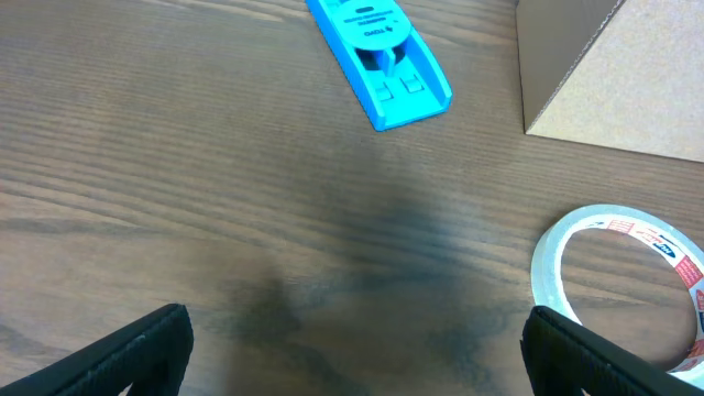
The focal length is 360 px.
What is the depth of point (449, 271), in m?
0.185
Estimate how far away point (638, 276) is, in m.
0.188
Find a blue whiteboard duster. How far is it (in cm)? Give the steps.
Location: (392, 70)
Edge pixels: (344, 73), (417, 33)
Span in pixels = √((417 − 344)² + (73 − 33)²) = 83 px
Physical span ≈ 5.4 cm
Depth = focal length × physical span / span in pixels = 360 × 5.4 / 83 = 23.4 cm
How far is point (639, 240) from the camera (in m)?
0.197
